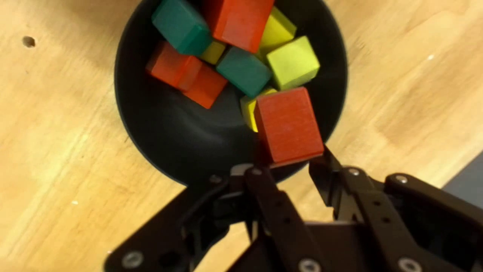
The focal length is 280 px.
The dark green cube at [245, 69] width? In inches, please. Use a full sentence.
The width across the dark green cube at [245, 69] works out to 1 in.

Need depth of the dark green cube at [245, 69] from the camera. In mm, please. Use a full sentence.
From the lens, the dark green cube at [245, 69] is about 221 mm away.

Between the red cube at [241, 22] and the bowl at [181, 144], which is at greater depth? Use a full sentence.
Between the bowl at [181, 144] and the red cube at [241, 22], the one that lies farther from the camera is the bowl.

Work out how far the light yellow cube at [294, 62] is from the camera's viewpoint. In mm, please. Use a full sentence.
The light yellow cube at [294, 62] has a depth from the camera of 218 mm.

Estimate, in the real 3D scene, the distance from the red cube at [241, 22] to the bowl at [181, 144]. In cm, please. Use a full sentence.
The distance separating the red cube at [241, 22] and the bowl at [181, 144] is roughly 12 cm.

